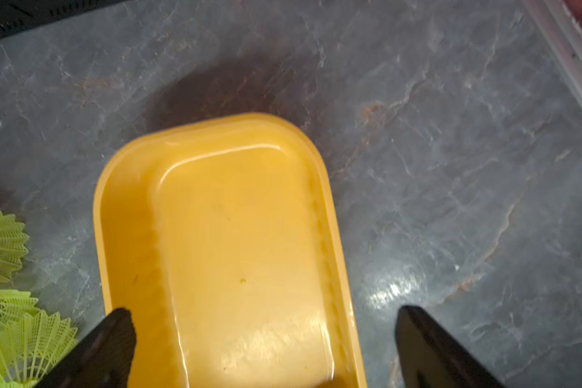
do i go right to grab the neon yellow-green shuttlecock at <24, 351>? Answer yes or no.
No.

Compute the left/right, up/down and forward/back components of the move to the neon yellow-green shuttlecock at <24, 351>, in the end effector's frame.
Left: 20.5 cm; down: 17.7 cm; forward: 10.3 cm.

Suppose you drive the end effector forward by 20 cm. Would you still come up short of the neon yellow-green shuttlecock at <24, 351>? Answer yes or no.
No.

